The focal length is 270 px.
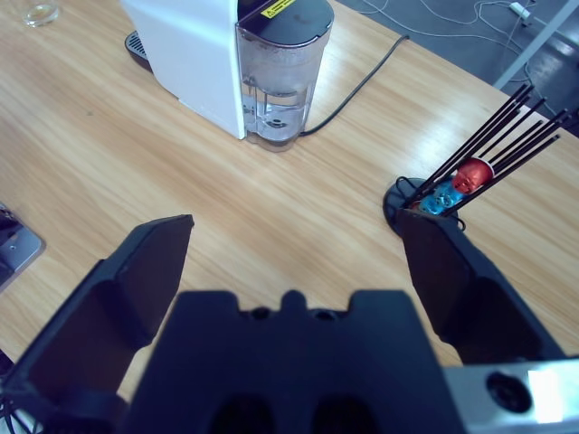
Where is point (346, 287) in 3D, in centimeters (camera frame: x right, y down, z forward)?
(6.5, 7.5, 34.7)

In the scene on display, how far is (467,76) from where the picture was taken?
1.731 ft

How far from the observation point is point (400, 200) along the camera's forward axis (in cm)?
39.3

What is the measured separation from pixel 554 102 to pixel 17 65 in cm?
257.2

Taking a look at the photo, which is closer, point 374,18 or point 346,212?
point 346,212

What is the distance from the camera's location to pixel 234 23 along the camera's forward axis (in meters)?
0.259

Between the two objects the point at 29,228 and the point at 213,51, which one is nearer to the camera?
the point at 213,51

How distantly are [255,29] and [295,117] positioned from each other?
4.59 inches

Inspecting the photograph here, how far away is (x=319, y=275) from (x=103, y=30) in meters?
0.571

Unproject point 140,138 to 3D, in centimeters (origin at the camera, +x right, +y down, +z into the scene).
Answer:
(-22.8, -13.3, 39.2)

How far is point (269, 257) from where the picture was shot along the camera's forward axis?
34.9cm

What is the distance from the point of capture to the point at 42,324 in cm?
28.9

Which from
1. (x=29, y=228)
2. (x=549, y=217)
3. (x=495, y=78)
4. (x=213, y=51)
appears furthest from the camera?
(x=495, y=78)

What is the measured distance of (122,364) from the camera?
77 millimetres

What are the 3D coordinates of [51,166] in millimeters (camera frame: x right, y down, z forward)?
(-334, -85, 360)

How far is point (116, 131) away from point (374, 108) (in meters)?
0.414

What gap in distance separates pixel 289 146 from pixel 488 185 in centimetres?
26.2

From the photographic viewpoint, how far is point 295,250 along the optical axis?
357mm

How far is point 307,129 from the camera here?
43.5 cm

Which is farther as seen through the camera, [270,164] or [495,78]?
[495,78]

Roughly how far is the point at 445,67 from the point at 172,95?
1.696ft

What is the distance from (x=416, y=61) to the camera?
1.726 feet

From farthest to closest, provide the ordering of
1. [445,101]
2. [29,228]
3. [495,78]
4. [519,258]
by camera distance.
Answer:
[495,78], [445,101], [519,258], [29,228]
